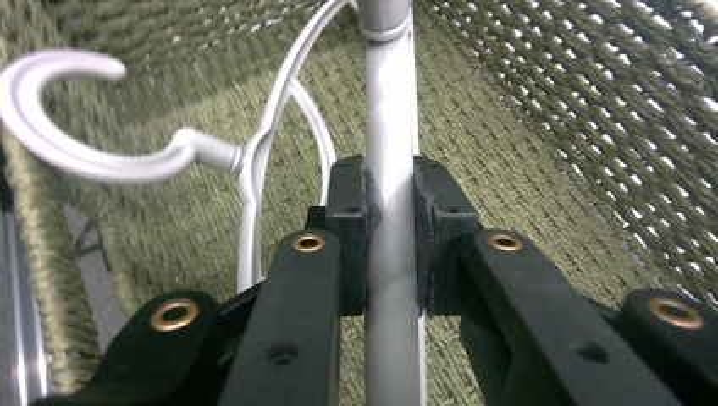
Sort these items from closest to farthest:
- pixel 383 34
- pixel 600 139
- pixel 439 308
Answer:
pixel 439 308, pixel 383 34, pixel 600 139

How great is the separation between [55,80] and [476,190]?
217mm

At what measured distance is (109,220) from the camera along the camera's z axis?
0.155 metres

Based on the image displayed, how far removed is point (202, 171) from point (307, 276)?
0.195 metres

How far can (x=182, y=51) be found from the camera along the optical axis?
0.266 metres

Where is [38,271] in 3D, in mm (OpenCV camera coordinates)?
(-90, 19, 102)

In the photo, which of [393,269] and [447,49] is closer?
[393,269]

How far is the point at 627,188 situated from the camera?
0.210 metres

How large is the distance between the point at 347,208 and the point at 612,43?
18.0 cm

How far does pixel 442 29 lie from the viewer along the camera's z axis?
28.9 centimetres

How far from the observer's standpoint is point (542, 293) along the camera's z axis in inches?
2.47

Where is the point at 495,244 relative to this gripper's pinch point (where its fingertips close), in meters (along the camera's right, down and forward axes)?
(0.019, 0.007, -0.035)

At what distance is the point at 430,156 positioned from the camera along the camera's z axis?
246mm

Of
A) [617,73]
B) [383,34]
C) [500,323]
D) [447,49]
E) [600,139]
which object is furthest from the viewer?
[447,49]

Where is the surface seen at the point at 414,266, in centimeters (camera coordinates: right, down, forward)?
(1.4, 1.6, 9.5)

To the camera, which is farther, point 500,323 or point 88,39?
point 88,39

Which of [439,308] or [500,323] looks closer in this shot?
[500,323]

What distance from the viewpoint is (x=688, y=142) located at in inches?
6.75

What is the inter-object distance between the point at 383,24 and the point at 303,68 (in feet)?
0.573

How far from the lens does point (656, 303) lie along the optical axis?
0.062 meters

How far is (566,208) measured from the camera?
233 mm

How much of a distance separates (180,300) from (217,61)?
253mm

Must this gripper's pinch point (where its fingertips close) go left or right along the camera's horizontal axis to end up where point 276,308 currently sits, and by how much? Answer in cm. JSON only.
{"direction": "left", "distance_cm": 2.3}

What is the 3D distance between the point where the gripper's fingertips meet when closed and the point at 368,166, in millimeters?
15

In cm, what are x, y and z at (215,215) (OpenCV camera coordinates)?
(-8.8, 0.8, 22.5)

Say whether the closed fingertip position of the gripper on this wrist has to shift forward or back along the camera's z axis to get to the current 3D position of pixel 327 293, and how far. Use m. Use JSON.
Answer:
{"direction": "back", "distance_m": 0.048}

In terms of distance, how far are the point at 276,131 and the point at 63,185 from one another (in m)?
0.138
